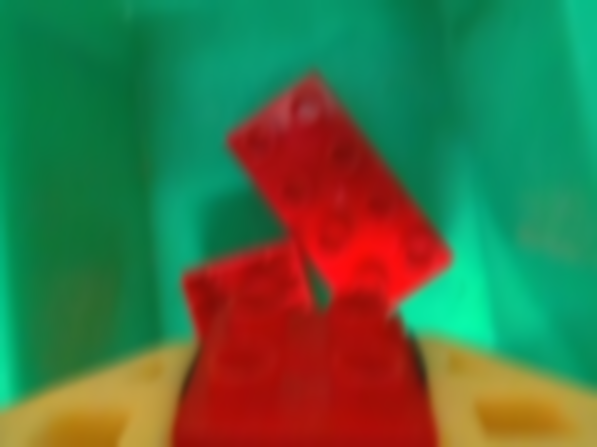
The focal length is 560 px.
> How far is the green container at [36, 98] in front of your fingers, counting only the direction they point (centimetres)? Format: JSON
{"answer_cm": 4.3}
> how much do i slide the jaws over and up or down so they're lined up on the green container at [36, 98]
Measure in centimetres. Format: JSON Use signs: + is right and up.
{"right_cm": -5.6, "up_cm": 3.3}
